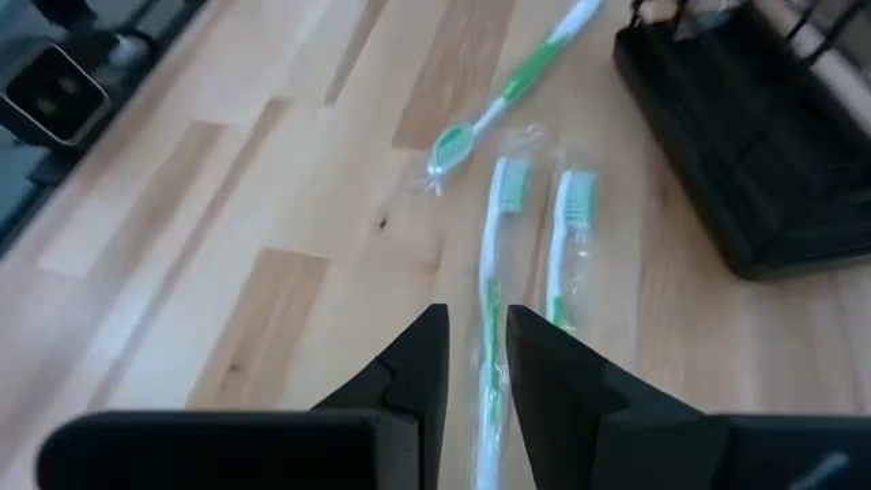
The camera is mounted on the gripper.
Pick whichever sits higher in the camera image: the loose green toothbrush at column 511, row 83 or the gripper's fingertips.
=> The loose green toothbrush at column 511, row 83.
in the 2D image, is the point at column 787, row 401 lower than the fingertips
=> Yes.
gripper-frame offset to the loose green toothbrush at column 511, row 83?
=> 33 mm right, then 55 mm up, then 175 mm forward.
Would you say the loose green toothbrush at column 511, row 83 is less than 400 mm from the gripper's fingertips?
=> Yes.
